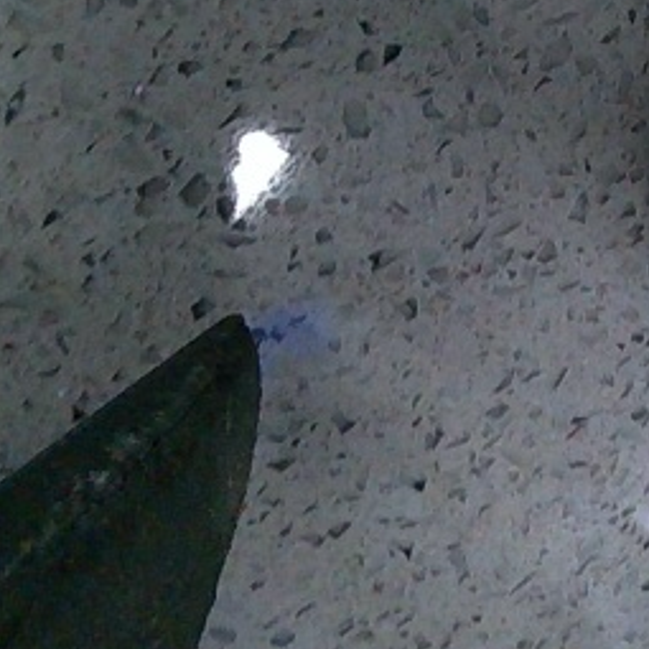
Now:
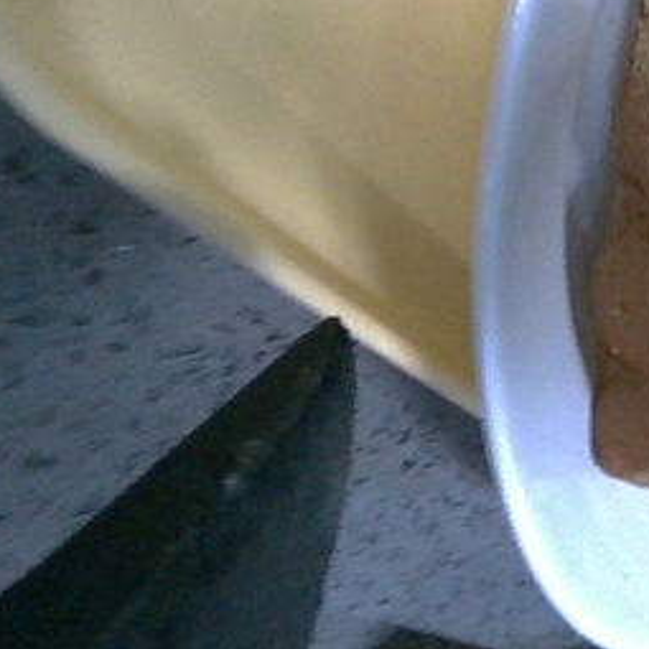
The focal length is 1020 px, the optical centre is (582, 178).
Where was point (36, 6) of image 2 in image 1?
out of view
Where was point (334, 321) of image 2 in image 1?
on the gripper
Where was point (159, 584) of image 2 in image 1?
on the gripper
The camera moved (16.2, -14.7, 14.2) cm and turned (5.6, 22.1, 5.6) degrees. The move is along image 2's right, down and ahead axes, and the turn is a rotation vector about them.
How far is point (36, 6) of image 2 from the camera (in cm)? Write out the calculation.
In image 1: out of view, so can't triangulate
Depth ≈ 10.1 cm
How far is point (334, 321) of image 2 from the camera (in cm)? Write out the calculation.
In image 1: it moves with the camera, so can't triangulate
Depth ≈ 10.2 cm
